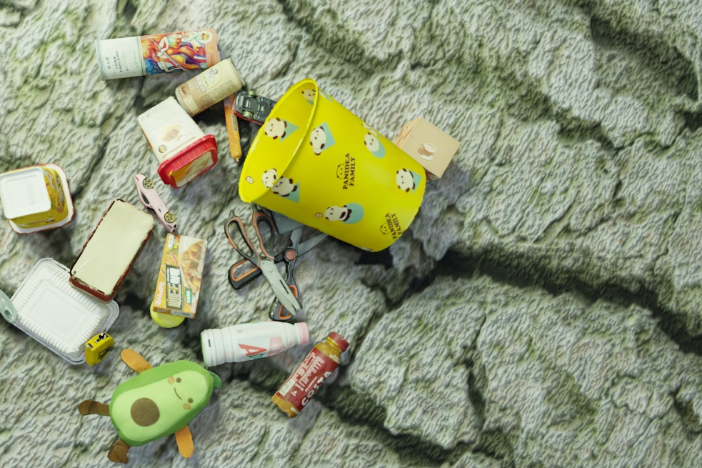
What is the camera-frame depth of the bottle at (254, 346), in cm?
120.5
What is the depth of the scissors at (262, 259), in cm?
121.0
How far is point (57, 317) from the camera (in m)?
1.13
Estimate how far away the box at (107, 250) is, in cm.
114.1
